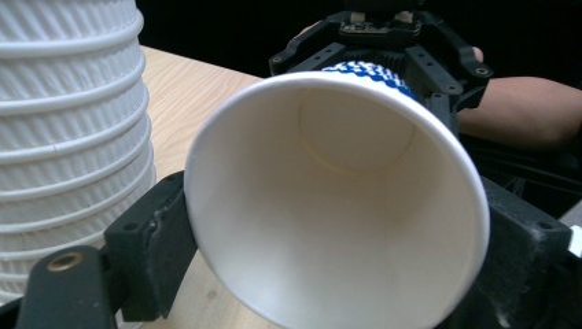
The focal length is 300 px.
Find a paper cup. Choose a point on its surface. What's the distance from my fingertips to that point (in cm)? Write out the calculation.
Where the fingertips would meet: pixel (316, 184), depth ≈ 11.4 cm
Paper cup: pixel (336, 202), depth ≈ 11.0 cm
Forward = object depth − fingertip depth = 11.0 − 11.4 = -0.4 cm
Right of the fingertips ≈ 0.7 cm
Down from the fingertips ≈ 0.6 cm
Total distance = √(forward² + right² + down²) = √((-0.4)² + 0.7² + 0.6²) = 1.0 cm
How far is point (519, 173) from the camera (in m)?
0.379
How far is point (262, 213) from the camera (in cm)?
9.6
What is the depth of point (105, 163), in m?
0.107
